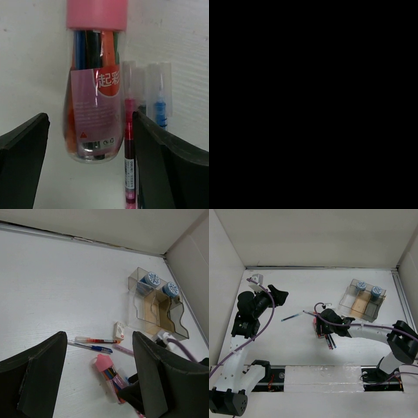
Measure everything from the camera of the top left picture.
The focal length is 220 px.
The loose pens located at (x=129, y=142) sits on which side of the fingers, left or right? The answer is right.
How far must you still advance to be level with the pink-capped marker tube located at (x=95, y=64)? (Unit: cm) The pink-capped marker tube located at (x=95, y=64) is 2.5 centimeters ahead.
